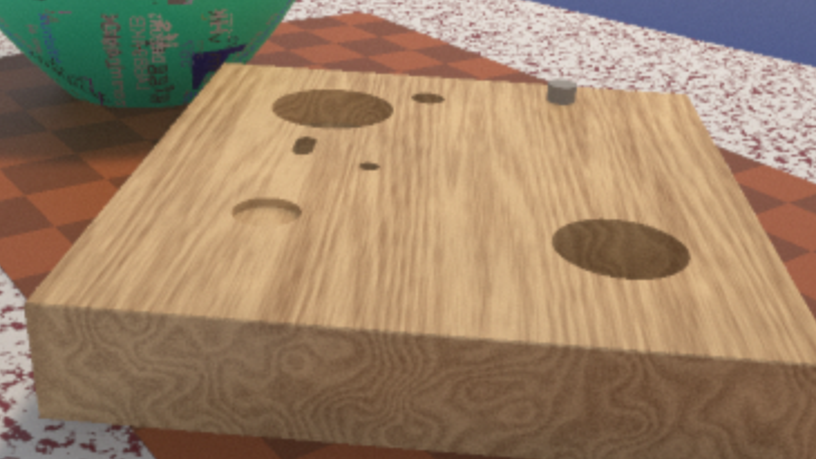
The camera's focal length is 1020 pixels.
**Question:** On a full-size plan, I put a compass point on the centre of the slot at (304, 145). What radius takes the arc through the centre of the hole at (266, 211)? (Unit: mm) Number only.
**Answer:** 55

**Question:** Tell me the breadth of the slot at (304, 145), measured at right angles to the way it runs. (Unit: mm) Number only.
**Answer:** 7

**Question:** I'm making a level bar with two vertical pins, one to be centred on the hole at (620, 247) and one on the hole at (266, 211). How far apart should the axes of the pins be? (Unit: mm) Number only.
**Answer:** 102

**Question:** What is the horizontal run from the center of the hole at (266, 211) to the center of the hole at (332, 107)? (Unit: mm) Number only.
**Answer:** 97

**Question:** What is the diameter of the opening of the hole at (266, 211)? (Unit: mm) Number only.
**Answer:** 20

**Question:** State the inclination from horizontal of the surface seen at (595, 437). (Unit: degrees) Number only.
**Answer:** 90

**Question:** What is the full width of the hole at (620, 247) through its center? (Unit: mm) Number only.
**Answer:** 38

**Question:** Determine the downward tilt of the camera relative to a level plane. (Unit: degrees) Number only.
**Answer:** 25

